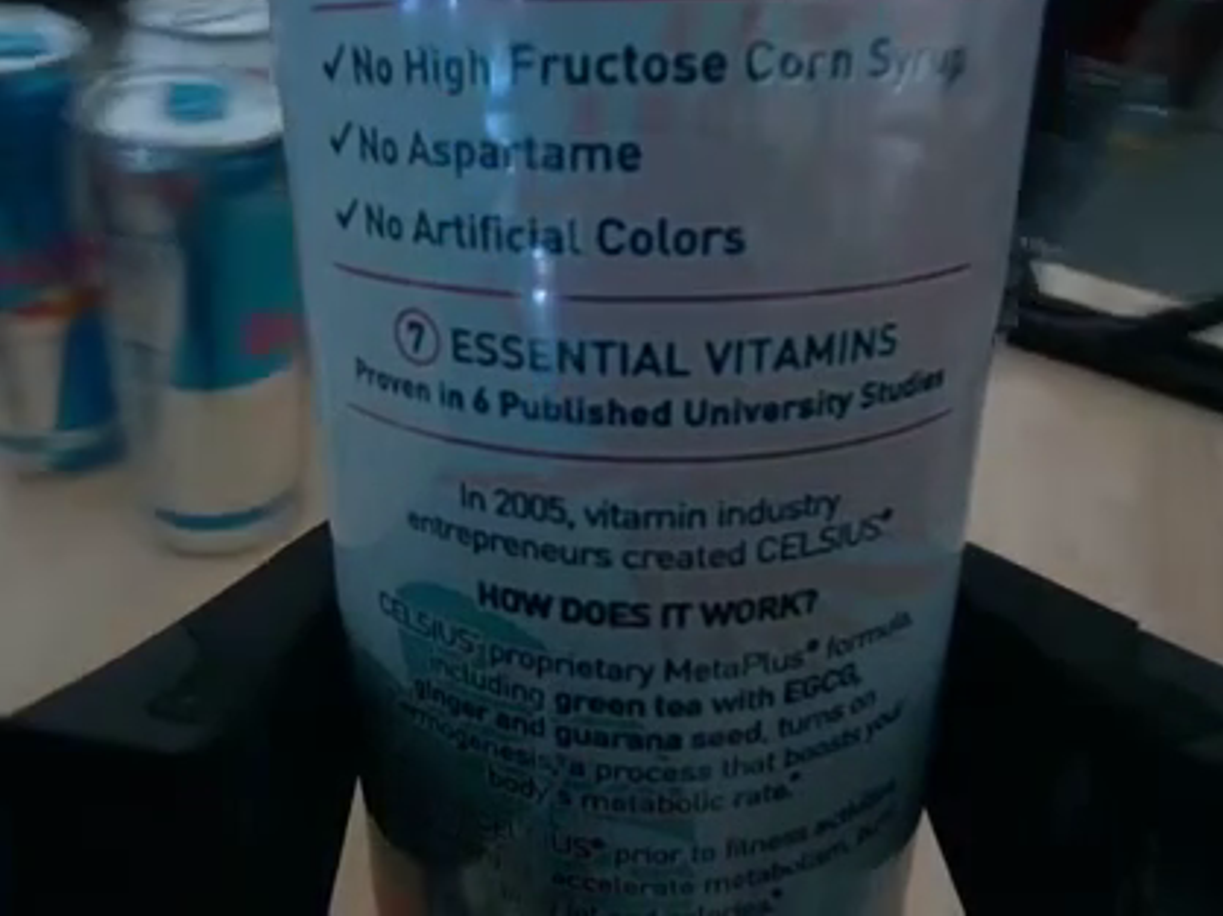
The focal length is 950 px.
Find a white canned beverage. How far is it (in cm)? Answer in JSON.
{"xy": [639, 302], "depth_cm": 5.7}
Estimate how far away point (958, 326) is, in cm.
6.4
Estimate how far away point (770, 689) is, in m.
0.07
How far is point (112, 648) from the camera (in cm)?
26.2
